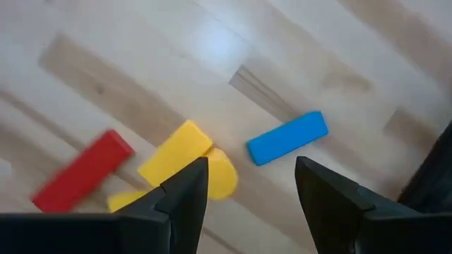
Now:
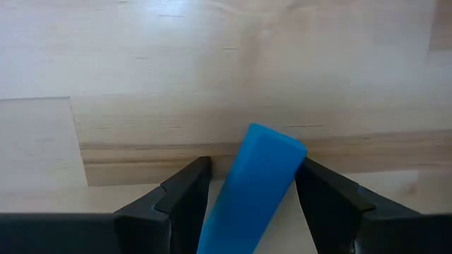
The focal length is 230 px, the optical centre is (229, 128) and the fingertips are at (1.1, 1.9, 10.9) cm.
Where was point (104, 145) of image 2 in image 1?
[249, 72]
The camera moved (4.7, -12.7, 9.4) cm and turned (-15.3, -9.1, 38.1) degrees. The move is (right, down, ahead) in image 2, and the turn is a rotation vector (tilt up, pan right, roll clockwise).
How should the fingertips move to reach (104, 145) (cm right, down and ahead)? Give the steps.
Match in image 1: (249, 72)
Lens distortion: small
Without the rotation = (249, 72) rotated by (15.3, 9.1, -38.1) degrees = (222, -9)
Disparity in y = -9 - 145 = -154 px
Pixels from centre = -9 - 128 = -137 px
Depth = (focal length × move down - pixels from centre × move ahead) / disparity = (230 × (-12.7) - (-137) × 9.4) / (-154) = (-2921 - (-1287.8)) / (-154) = -1633.2 / (-154) = 10.6 cm
Right of the camera = (x - centre x) × depth / focal length = (104 - 229) × 10.6 / 230 = -5.8 cm
Down from the camera = (y - centre y) × depth / focal length = (145 - 128) × 10.6 / 230 = 0.8 cm
From the fingertips = (right, down, depth) - fingertips = (-5.8, 0.8, 10.6) - (1.1, 1.9, 10.9) = (-6.9, -1.1, -0.3) cm
If I closed now, would that point be between the fingertips? no
